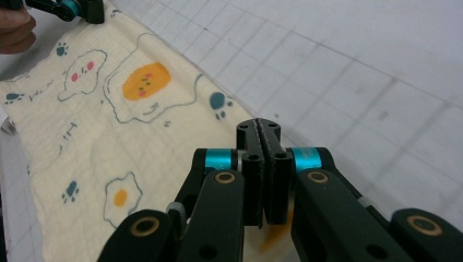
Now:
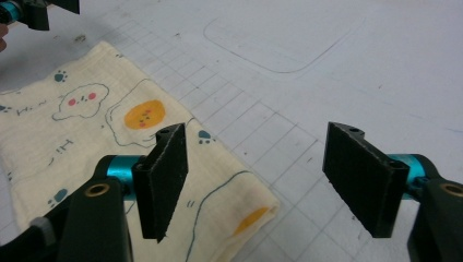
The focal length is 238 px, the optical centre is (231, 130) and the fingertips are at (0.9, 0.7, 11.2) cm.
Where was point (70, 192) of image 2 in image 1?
[79, 185]
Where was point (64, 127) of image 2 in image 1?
[70, 107]
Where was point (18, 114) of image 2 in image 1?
[30, 99]
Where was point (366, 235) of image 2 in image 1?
out of view
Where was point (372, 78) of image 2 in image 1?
out of view
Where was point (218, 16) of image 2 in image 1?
out of view
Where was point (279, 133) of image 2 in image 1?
[326, 77]
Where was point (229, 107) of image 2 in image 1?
[250, 48]
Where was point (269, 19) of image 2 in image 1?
out of view
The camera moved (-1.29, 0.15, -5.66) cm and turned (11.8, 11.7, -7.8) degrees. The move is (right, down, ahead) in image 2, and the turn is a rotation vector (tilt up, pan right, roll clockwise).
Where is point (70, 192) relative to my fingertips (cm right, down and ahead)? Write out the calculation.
Same point in image 1: (79, 185)
Lens distortion: small
With the camera's turn undone = (79, 185) rotated by (-11.8, -11.7, 7.8) degrees = (-29, 225)
Shift in x = -29 - 70 = -99 px
Pixels from centre = -29 - 231 = -260 px
Depth = (focal length * move right - pixels from centre * move ahead) / shift = (238 * (-1.29) - (-260) * (-5.66)) / (-99) = (-307.02 - 1471.6) / (-99) = -1778.62 / (-99) = 18.0 cm
Right of the camera = (x - centre x) * depth / focal length = (70 - 231) * 18.0 / 238 = -12.2 cm
Down from the camera = (y - centre y) * depth / focal length = (192 - 130) * 18.0 / 238 = 4.7 cm
From the fingertips = (right, down, depth) - fingertips = (-12.2, 4.7, 18.0) - (0.9, 0.7, 11.2) = (-13.1, 4.0, 6.8) cm
Between the fingers? no
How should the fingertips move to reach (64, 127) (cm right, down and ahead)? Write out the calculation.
Same point in image 1: (70, 107)
Lens distortion: small
With the camera's turn undone = (70, 107) rotated by (-11.8, -11.7, 7.8) degrees = (-9, 127)
Shift in x = -9 - 64 = -73 px
Pixels from centre = -9 - 231 = -240 px
Depth = (focal length * move right - pixels from centre * move ahead) / shift = (238 * (-1.29) - (-240) * (-5.66)) / (-73) = (-307.02 - 1358.4) / (-73) = -1665.42 / (-73) = 22.8 cm
Right of the camera = (x - centre x) * depth / focal length = (64 - 231) * 22.8 / 238 = -16.0 cm
Down from the camera = (y - centre y) * depth / focal length = (127 - 130) * 22.8 / 238 = -0.3 cm
From the fingertips = (right, down, depth) - fingertips = (-16.0, -0.3, 22.8) - (0.9, 0.7, 11.2) = (-16.9, -1.0, 11.6) cm
Between the fingers? no
